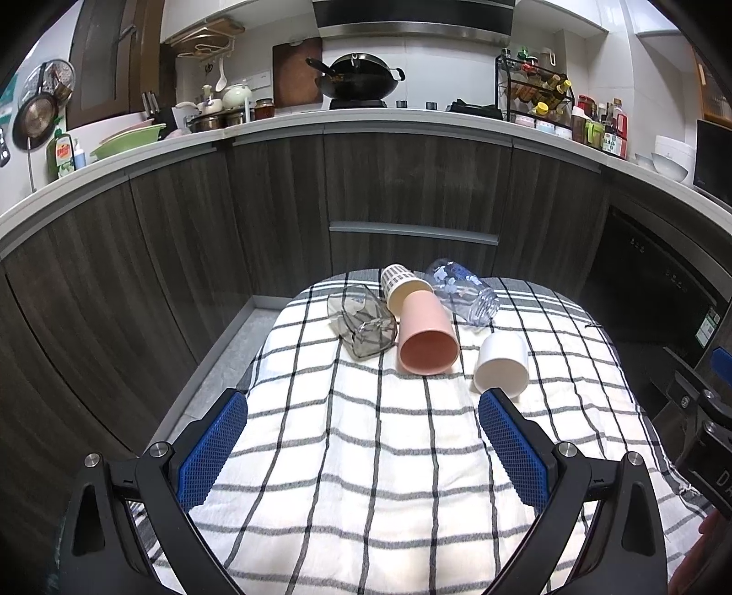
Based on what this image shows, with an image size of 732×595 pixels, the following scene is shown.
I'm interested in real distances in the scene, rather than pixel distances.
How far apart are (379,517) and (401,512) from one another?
2.1 centimetres

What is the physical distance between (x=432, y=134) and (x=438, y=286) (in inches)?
22.29

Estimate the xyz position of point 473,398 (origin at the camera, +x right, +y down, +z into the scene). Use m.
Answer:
(0.135, 0.107, 0.312)

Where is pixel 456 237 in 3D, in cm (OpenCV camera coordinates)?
(31.5, -24.7, 88.9)

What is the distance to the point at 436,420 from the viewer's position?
292 mm

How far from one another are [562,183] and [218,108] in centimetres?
157.4

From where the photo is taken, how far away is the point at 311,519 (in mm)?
198

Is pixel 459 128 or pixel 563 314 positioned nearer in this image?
pixel 563 314

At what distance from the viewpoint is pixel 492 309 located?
15.60 inches

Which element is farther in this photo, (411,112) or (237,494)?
(411,112)

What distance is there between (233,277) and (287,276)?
8.79 inches

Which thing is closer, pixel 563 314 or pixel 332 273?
pixel 563 314

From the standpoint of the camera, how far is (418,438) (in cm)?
27.5

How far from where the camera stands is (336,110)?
682 mm

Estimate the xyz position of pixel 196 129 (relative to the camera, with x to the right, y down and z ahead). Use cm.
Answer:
(-87.2, -94.9, 105.0)

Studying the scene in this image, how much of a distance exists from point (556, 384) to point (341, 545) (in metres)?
0.333

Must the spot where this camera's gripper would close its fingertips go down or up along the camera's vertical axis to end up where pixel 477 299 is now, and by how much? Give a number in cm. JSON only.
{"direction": "up", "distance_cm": 5.2}

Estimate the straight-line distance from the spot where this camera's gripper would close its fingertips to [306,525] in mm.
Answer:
176

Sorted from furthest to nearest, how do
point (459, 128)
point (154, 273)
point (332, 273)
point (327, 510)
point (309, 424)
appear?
point (332, 273) > point (459, 128) > point (154, 273) > point (309, 424) > point (327, 510)

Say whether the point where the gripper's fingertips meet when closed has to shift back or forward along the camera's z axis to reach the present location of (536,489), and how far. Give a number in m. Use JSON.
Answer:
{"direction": "back", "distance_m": 0.074}

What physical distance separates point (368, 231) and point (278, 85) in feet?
3.333

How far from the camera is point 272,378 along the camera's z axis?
0.342m

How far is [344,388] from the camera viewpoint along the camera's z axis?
32.9 centimetres

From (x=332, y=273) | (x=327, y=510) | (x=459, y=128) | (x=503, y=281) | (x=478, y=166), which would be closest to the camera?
(x=327, y=510)

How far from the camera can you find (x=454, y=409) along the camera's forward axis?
0.991ft

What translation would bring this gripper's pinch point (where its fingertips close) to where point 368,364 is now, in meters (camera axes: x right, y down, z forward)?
(0.007, 0.035, 0.232)

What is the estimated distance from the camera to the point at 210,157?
752mm
